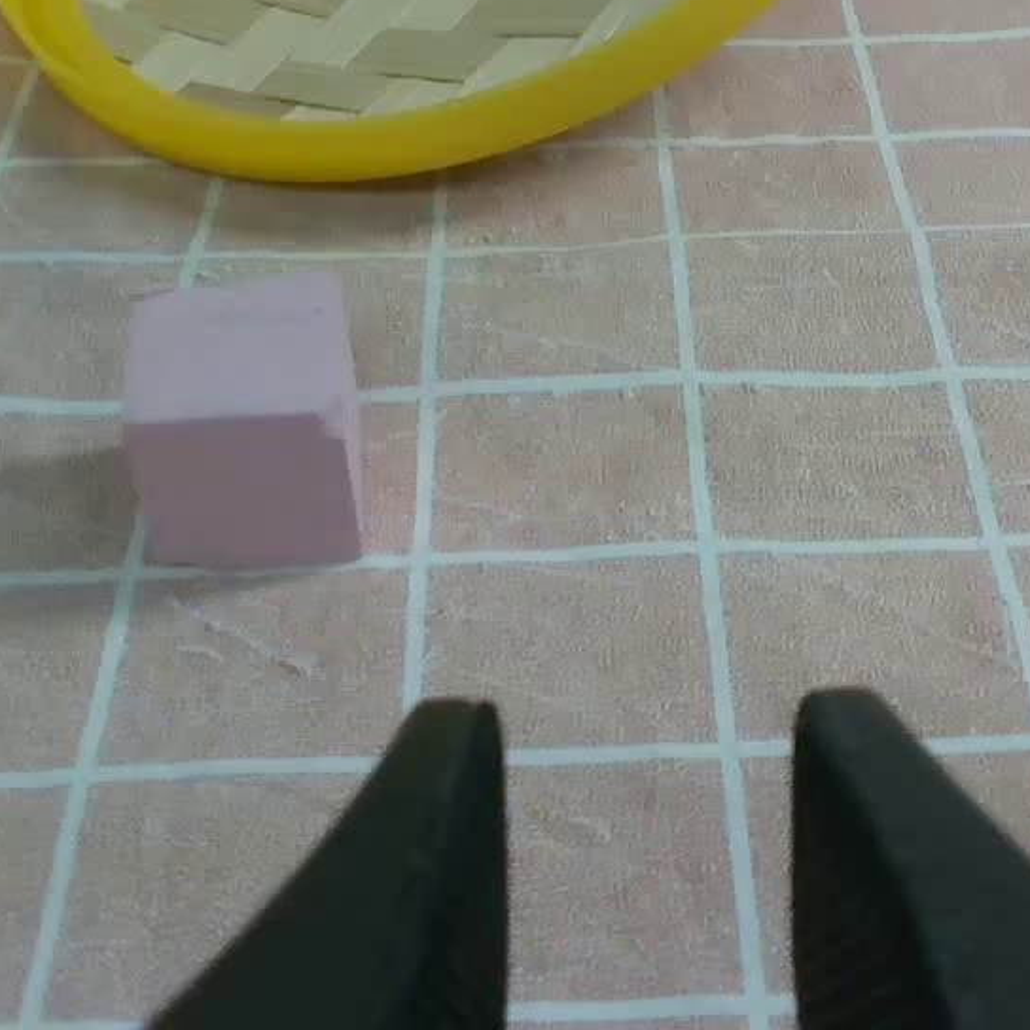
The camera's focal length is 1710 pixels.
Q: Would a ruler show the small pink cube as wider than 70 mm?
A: no
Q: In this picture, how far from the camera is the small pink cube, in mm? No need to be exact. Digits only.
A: 274
